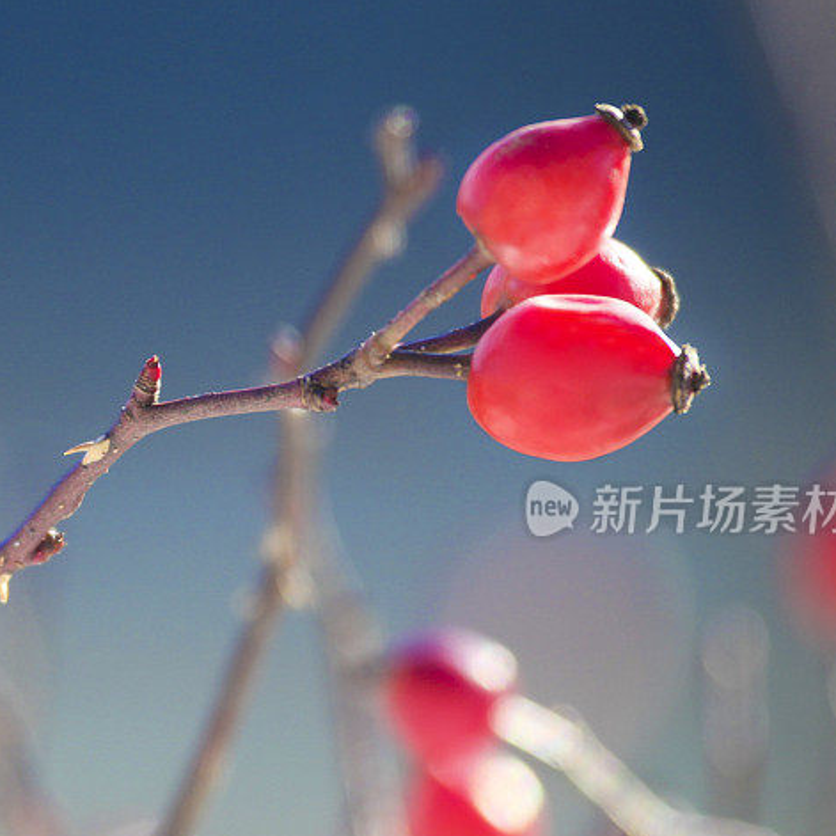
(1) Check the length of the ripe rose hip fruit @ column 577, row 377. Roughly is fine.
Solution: ~2 cm
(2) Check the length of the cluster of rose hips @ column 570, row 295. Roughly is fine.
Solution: ~3 cm
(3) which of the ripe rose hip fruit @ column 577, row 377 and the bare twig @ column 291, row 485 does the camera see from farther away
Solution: the bare twig
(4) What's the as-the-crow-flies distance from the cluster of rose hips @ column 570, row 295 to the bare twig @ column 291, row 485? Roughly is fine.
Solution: ~6 cm
